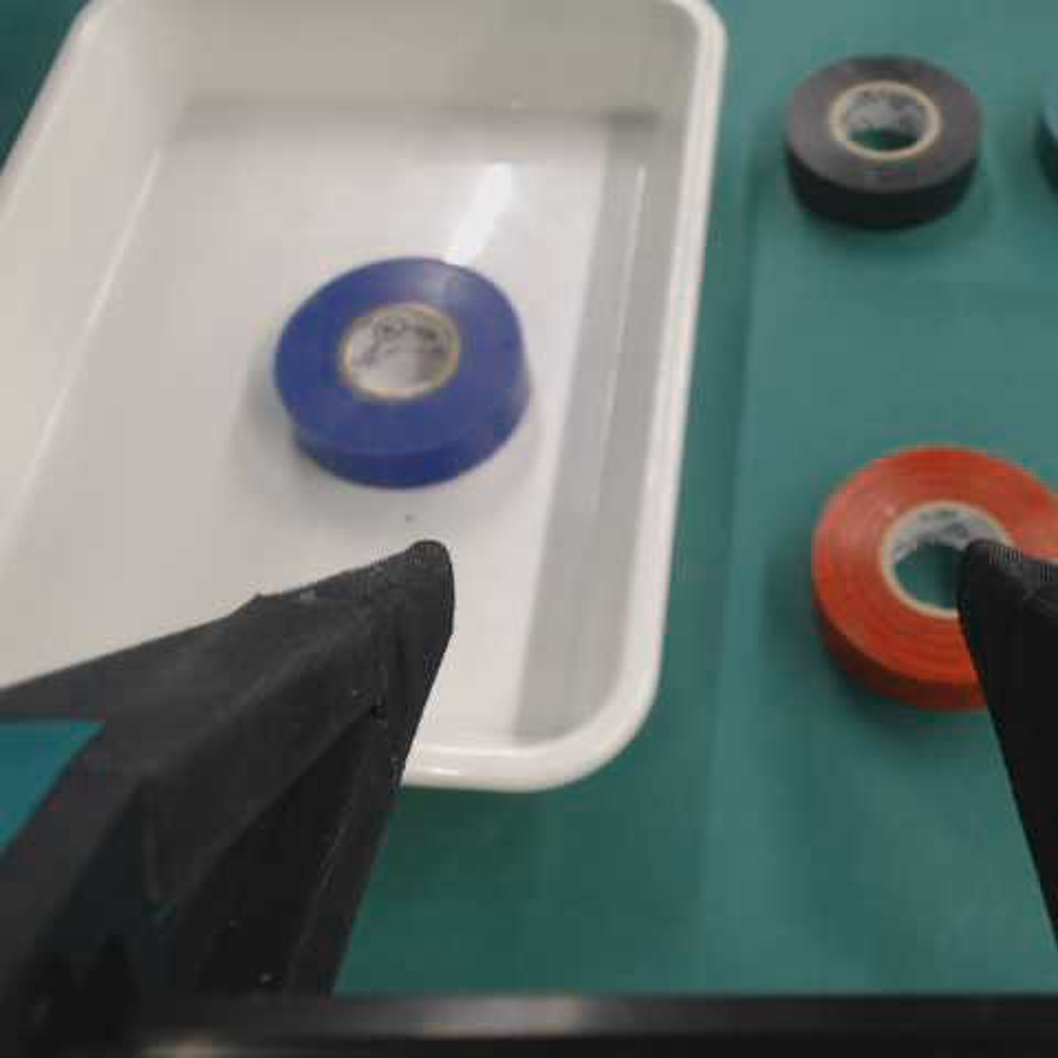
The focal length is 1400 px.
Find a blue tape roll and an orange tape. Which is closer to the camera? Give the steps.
Blue tape roll: pixel (400, 364), depth ≈ 43.5 cm
Orange tape: pixel (918, 497), depth ≈ 39.2 cm
Compare the depths: 39.2 < 43.5
Closer to the camera: orange tape
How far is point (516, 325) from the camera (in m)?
0.424
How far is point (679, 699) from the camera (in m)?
0.382
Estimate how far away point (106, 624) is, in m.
0.398
